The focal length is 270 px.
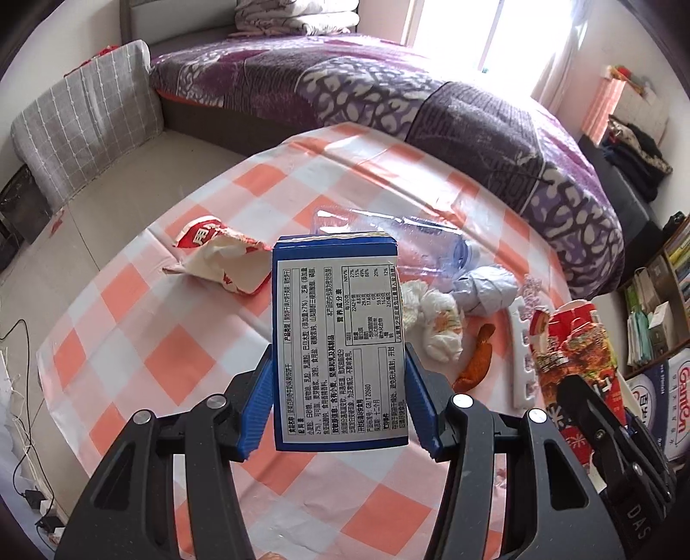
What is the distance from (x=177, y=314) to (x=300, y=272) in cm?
17.9

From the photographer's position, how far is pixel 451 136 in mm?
408

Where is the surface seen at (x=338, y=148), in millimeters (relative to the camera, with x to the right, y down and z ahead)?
(-2, -214, 379)

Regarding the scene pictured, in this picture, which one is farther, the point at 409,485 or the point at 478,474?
the point at 409,485

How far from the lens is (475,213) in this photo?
34.5 cm

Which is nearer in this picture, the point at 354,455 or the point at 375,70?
the point at 354,455

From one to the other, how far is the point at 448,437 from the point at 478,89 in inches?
35.72

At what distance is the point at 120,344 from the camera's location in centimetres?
19.4

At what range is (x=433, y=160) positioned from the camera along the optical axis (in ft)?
1.370

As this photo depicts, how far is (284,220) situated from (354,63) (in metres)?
0.531

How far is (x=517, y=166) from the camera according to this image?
0.376 m

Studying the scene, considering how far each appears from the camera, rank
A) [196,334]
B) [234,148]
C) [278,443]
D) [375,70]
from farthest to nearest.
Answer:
1. [234,148]
2. [375,70]
3. [196,334]
4. [278,443]

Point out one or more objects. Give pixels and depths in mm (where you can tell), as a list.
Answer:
- purple cover [431, 99]: 410 mm
- checked table [130, 345]: 196 mm
- orange scrap [479, 358]: 219 mm
- grey cushion [86, 125]
- grey-blue paper ball [487, 289]: 227 mm
- crushed clear bottle [410, 246]

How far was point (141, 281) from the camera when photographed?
9.09 inches

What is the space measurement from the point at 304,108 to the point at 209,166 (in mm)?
431

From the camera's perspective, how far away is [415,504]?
0.159 meters

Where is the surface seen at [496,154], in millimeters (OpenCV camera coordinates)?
(289, -242, 385)

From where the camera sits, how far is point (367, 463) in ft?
0.586
